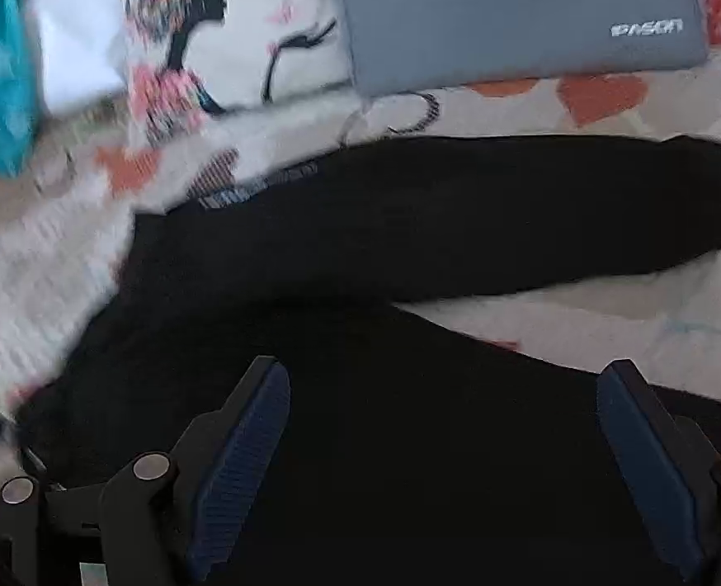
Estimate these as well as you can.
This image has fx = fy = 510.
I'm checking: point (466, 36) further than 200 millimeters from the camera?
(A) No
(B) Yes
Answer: B
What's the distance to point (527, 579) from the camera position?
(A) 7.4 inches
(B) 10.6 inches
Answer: A
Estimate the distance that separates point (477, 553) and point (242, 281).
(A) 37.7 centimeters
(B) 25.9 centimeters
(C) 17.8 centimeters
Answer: B
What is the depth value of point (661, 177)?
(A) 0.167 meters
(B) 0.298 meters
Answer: B
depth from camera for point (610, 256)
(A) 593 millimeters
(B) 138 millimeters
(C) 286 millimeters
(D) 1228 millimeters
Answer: C
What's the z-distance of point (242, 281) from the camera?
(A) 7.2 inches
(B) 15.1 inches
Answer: B
